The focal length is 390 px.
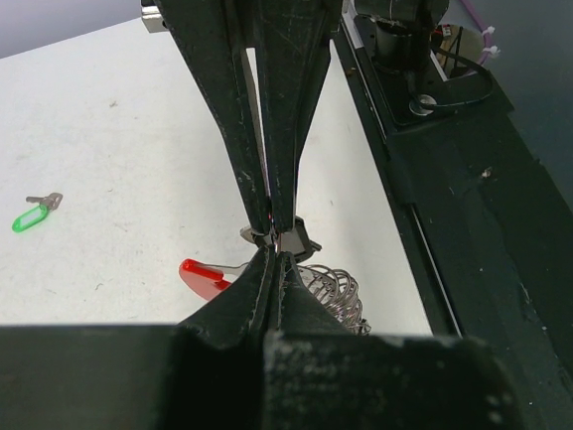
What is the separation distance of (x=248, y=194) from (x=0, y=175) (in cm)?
54.6

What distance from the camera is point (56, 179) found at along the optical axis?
503 mm

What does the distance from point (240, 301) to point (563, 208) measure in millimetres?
388

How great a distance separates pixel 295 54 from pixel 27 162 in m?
0.551

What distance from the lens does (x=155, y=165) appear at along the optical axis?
0.482 m

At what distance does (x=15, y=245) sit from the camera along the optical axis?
1.528 ft

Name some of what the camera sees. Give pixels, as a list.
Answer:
- red plastic tag (205, 278)

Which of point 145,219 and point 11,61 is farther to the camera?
point 11,61

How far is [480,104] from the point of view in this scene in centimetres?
43.3

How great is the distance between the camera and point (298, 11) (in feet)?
0.327

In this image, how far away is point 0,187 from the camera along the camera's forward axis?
1.688 ft

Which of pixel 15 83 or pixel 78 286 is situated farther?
pixel 15 83

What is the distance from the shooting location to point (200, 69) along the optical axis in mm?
107

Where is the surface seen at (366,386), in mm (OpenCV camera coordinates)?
(6, 14, 31)

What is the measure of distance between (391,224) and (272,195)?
28.5cm

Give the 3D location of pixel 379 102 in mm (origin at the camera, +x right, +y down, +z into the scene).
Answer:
(110, -132, 457)

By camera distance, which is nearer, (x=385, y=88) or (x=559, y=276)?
(x=559, y=276)

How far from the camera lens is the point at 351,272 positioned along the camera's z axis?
0.376m
